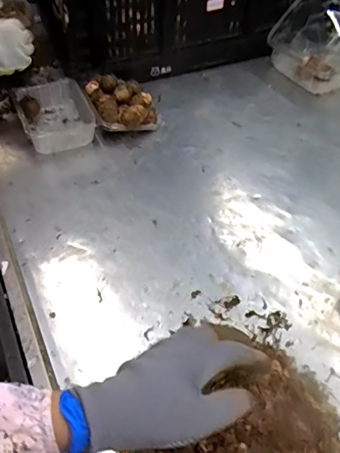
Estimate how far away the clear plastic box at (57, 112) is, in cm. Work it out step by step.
Endpoints: (21, 123), (93, 107)
True span ≈ 13.7 cm
Span in pixels = sqrt((93 - 21)^2 + (123 - 107)^2) = 74 px
Focal length ≈ 460 px
Depth = focal length * true span / span in pixels = 460 * 13.7 / 74 = 85.2 cm
